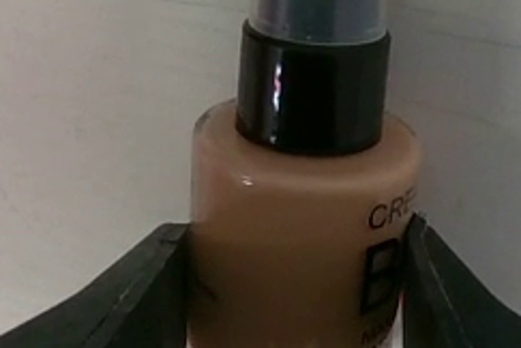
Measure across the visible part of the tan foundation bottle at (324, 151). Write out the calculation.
Real span ≈ 3.4 cm
Edge pixels: (193, 147), (418, 154)
Apparent span = sqrt((418 - 193)^2 + (154 - 147)^2) = 225 px
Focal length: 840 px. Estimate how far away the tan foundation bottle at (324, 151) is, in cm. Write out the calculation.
Distance = focal length * real span / apparent span = 840 * 3.4 / 225 = 12.7 cm
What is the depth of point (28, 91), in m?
0.169
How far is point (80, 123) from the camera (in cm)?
16.8
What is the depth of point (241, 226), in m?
0.123
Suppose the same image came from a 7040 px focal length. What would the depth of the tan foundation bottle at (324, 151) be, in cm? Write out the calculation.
Distance = focal length * real span / apparent span = 7040 * 3.4 / 225 = 106.4 cm
